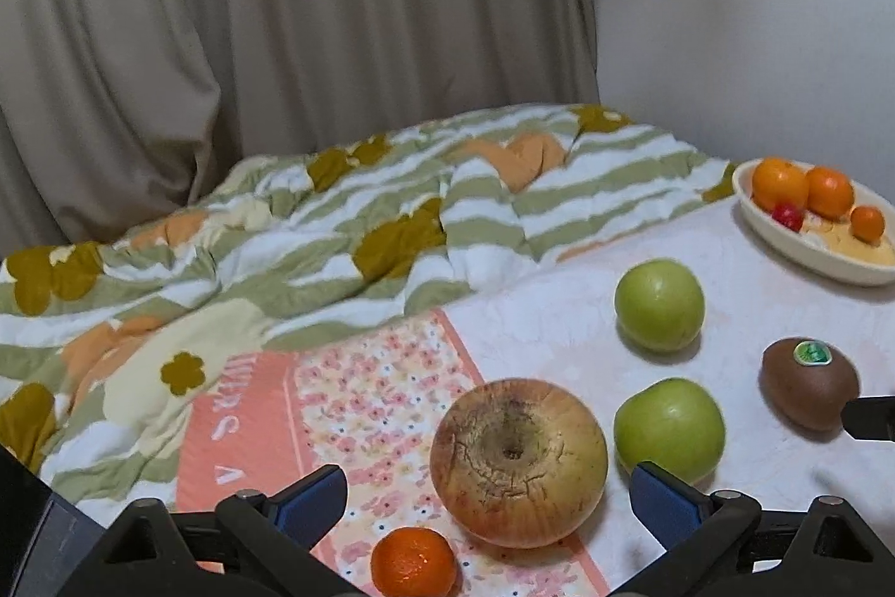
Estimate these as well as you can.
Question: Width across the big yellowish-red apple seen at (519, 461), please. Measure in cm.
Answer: ~7.1 centimeters.

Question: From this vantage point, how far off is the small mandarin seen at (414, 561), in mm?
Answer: ~176 millimeters.

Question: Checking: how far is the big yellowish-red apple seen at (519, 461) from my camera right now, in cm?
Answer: ~17.4 centimeters.

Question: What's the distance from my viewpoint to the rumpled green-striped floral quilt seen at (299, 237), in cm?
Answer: ~74.9 centimeters.

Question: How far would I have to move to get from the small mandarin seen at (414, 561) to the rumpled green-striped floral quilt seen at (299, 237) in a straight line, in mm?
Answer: ~709 millimeters.

